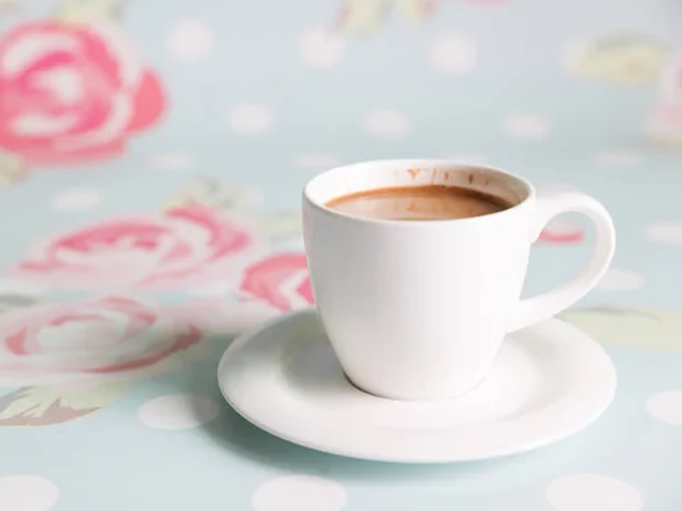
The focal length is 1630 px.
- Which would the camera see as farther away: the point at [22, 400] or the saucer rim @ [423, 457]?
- the point at [22, 400]
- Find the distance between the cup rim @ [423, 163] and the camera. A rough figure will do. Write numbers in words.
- sixty-three centimetres
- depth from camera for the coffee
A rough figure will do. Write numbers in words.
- sixty-two centimetres
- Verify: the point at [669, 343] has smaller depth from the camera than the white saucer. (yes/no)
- no
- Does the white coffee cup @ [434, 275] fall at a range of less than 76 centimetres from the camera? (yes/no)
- yes
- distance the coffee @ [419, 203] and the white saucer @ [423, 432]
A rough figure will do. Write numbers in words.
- ten centimetres
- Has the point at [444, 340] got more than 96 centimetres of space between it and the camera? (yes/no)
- no
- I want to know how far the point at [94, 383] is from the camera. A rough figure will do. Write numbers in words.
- sixty-four centimetres
